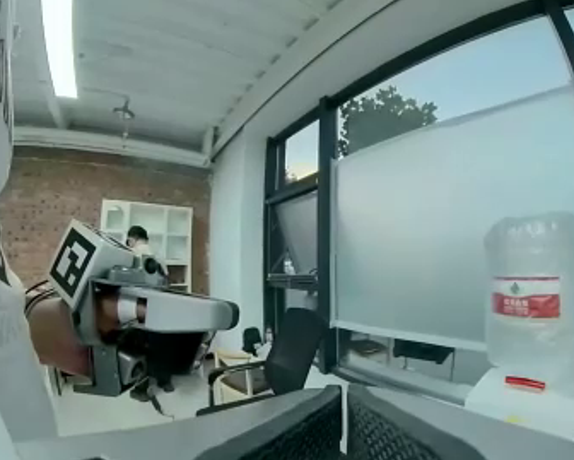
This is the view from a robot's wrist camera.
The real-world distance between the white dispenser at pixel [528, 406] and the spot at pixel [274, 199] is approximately 247.6 centimetres.
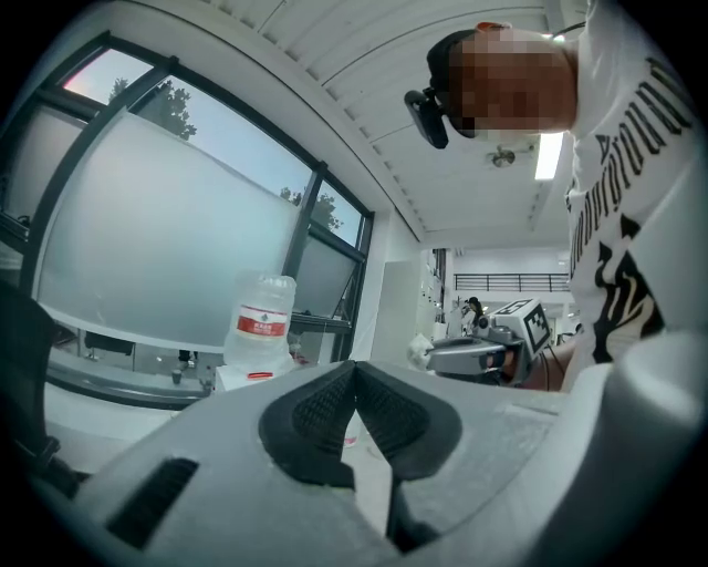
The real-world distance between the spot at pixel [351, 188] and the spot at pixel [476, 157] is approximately 143.8 centimetres.
